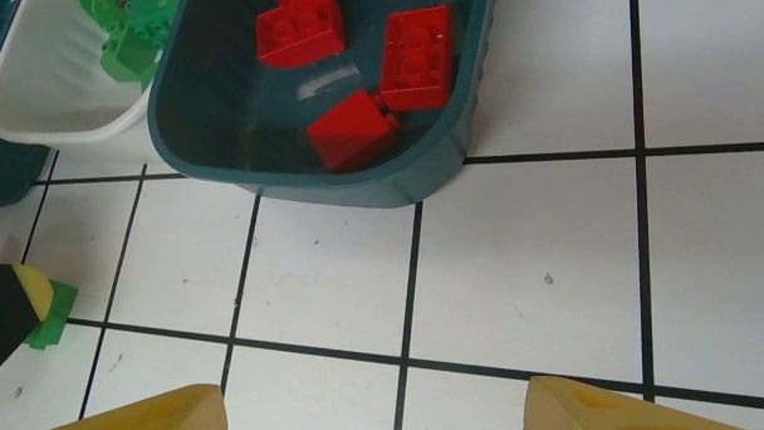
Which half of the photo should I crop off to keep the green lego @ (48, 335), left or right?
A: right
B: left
A
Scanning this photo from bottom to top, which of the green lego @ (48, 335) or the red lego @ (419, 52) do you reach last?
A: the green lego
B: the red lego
B
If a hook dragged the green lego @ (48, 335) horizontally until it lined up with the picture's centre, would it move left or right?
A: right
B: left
A
